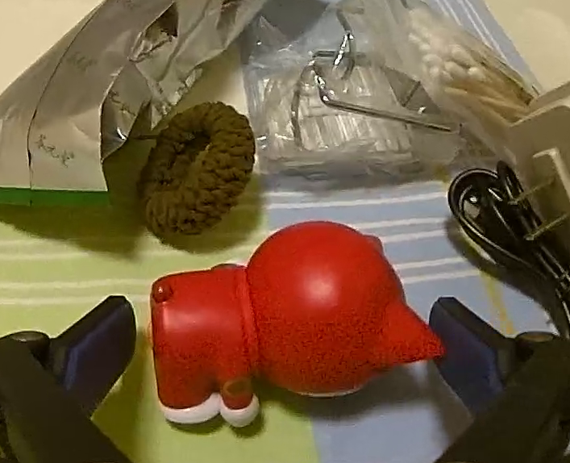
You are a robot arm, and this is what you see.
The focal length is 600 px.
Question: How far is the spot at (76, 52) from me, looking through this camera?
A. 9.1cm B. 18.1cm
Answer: B

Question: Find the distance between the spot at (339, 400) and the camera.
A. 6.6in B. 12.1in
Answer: A

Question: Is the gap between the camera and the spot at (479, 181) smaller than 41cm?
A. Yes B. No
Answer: A

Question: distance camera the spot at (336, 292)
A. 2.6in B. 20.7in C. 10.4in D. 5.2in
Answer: D

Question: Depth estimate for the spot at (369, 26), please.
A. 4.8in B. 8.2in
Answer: B

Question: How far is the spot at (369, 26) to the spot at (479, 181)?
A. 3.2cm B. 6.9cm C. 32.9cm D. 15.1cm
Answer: B

